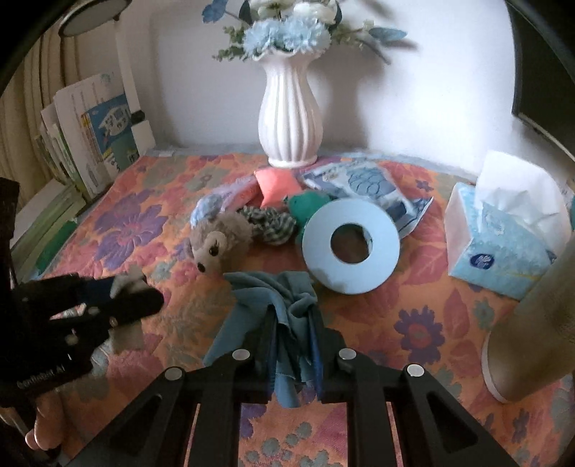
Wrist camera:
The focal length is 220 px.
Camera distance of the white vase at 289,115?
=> 0.236 m.
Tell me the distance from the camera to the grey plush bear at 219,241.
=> 0.147 m.
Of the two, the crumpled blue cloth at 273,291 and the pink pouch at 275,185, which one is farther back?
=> The pink pouch.
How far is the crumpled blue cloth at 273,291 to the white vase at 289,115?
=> 0.227 m.
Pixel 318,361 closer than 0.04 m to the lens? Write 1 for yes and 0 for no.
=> 0
